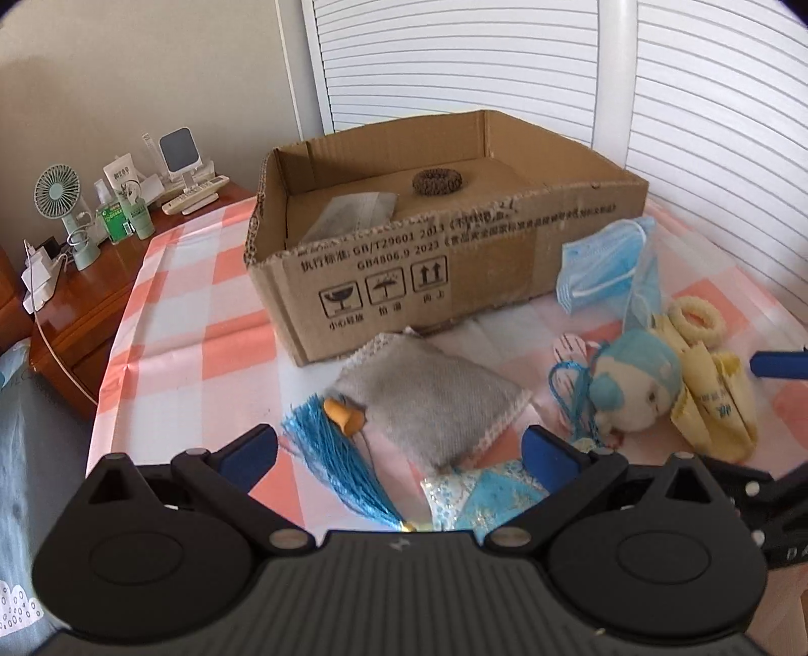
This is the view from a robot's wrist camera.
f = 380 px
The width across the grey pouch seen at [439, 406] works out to 53 millimetres.
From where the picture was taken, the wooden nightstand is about 397 millimetres away.
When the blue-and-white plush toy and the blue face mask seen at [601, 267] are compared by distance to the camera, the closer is the blue-and-white plush toy.
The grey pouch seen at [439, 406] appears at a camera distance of 174 millimetres.
